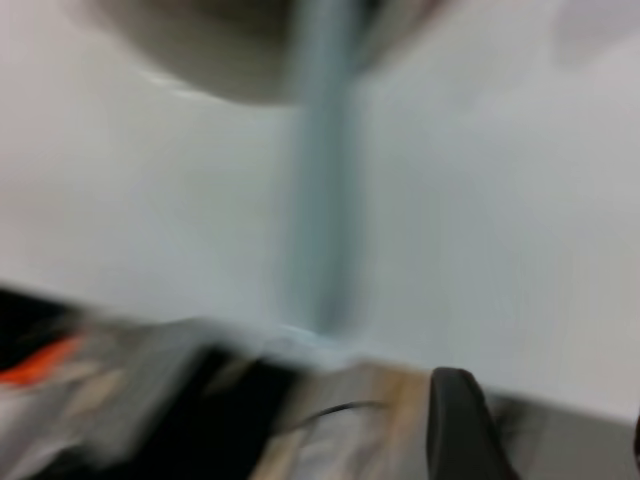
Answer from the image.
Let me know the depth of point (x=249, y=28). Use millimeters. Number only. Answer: 235
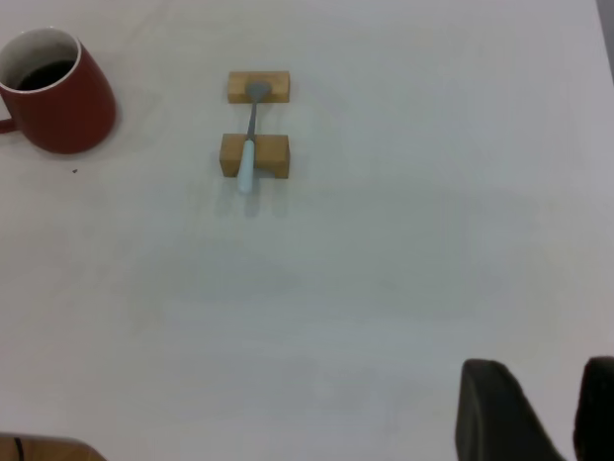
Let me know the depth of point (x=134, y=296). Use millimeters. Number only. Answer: 506
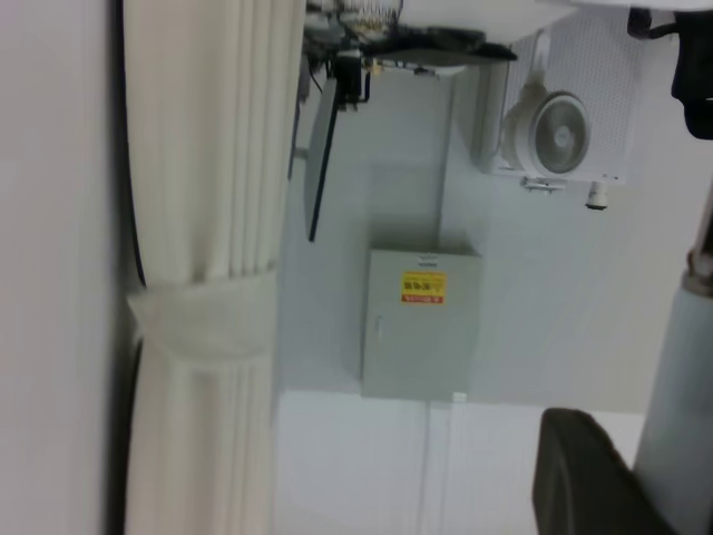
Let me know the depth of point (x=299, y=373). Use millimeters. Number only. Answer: 2991
